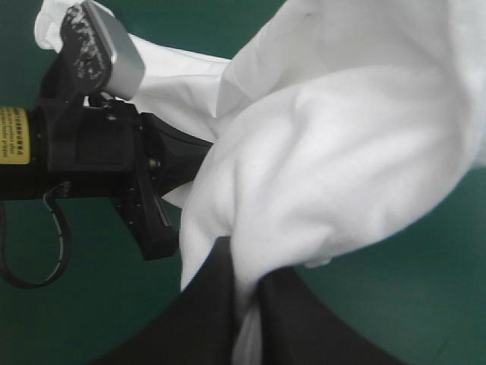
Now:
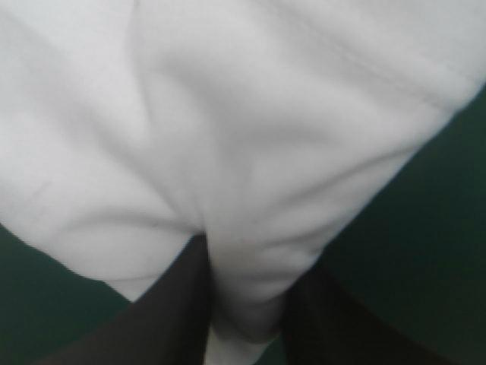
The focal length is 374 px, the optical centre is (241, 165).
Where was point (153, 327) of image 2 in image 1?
on the gripper
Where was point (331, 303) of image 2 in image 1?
on the gripper
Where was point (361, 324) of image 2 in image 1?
on the gripper
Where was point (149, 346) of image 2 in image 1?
on the gripper
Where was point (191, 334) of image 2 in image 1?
on the gripper
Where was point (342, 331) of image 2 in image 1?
on the gripper
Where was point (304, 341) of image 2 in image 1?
on the gripper
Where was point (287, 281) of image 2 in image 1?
on the gripper
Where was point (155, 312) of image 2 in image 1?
on the gripper
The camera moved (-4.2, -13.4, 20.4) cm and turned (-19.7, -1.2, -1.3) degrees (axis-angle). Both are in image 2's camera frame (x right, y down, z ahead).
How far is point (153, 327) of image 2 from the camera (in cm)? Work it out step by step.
Same point in image 1: it moves with the camera, so can't triangulate
Depth ≈ 7.0 cm
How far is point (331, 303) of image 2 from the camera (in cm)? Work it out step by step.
Same point in image 1: it moves with the camera, so can't triangulate
Depth ≈ 8.1 cm
